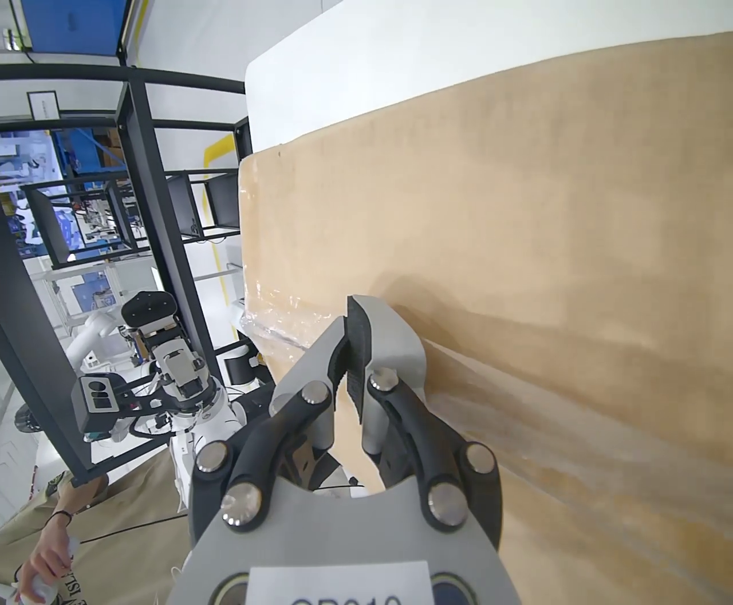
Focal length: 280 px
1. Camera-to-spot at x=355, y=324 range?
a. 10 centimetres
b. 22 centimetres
a
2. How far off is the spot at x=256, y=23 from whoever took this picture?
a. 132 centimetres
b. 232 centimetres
a
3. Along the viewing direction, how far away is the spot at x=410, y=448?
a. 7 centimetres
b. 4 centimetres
a
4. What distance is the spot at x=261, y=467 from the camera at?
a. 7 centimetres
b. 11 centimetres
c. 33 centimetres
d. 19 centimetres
a
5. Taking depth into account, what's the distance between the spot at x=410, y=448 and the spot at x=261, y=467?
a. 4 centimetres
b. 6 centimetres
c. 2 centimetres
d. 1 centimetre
a
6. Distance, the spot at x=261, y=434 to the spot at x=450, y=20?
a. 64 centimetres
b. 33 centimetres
b
